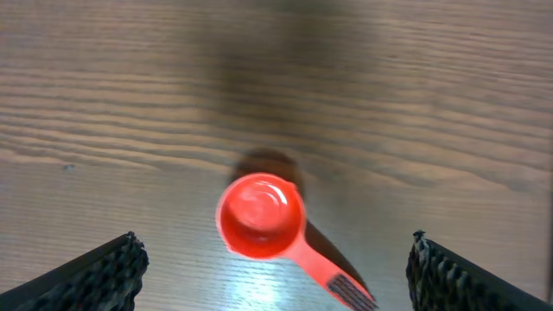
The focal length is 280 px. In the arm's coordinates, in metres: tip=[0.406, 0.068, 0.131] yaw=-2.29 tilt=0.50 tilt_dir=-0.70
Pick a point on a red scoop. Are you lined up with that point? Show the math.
Red scoop: pixel (262, 218)
Spot straight below the gripper: (279, 205)
Offset right in the picture: about -0.014 m
Offset up in the picture: about -0.012 m
Picture right, in the arm's axes = (cos(yaw), sin(yaw)) = (cos(-2.29), sin(-2.29)) = (-0.659, -0.752)
Picture up, in the arm's axes = (-sin(yaw), cos(yaw)) = (0.752, -0.659)
Move = offset right * picture right + offset up * picture up = -0.014 * (-0.659, -0.752) + (-0.012) * (0.752, -0.659) = (0.000, 0.018) m
New position = tip + move = (0.406, 0.068) + (0.000, 0.018) = (0.406, 0.086) m
Length of the move = sqrt(0.000^2 + 0.018^2) = 0.018 m
Lined up (within 0.02 m)? 0.018 < 0.02, so yes
